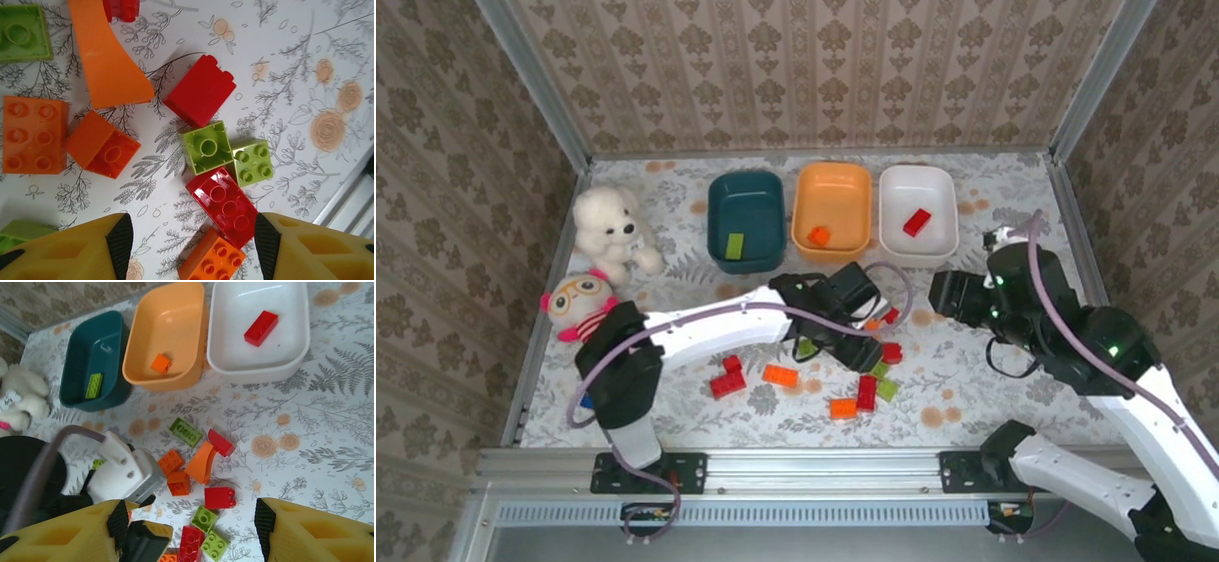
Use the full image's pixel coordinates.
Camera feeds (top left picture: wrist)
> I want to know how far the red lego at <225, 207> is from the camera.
17.4 centimeters.
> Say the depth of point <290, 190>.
21.1 centimeters.
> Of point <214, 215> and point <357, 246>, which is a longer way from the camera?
Point <214, 215>.
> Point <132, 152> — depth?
16.2 centimeters.
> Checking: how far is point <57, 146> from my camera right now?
14.3 centimeters.
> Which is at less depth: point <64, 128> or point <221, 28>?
Point <64, 128>.
